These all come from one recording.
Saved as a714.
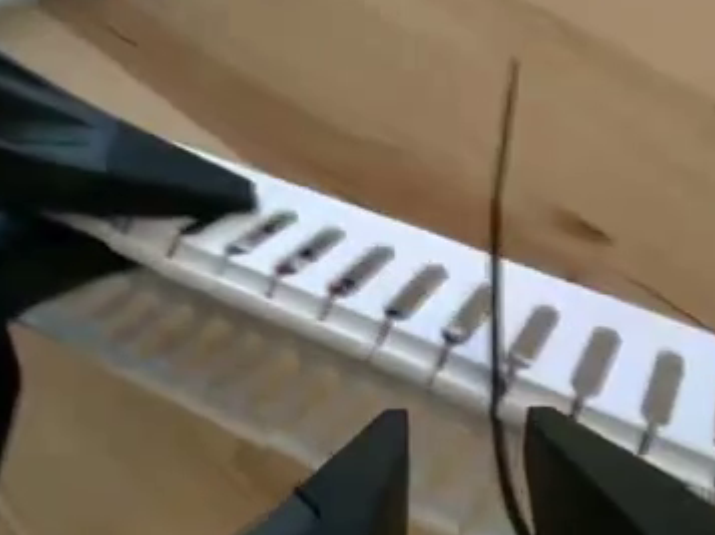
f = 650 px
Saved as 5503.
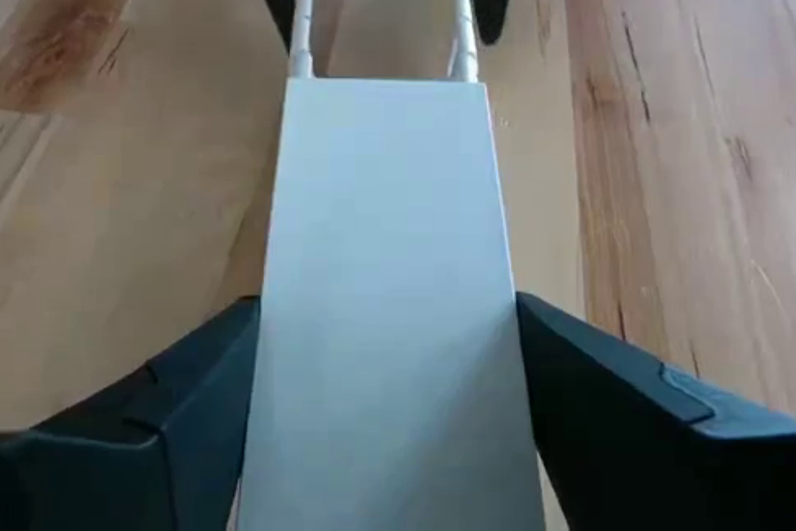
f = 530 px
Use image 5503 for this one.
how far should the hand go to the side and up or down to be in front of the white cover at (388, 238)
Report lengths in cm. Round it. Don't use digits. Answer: Left: zero centimetres, up: two centimetres
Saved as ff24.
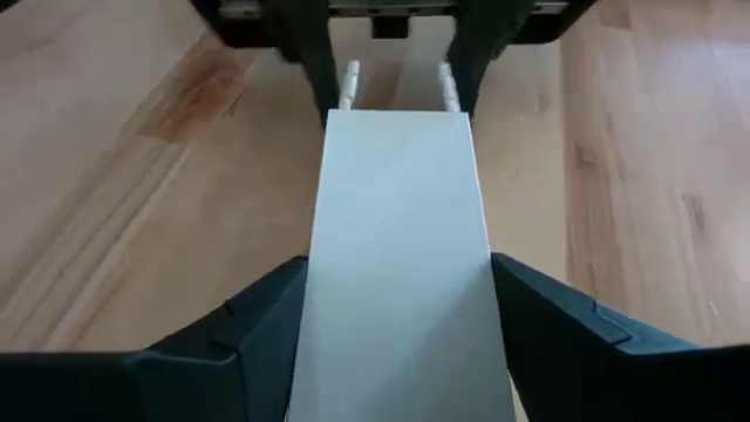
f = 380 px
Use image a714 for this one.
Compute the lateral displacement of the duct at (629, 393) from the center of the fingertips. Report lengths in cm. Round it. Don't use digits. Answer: Right: three centimetres
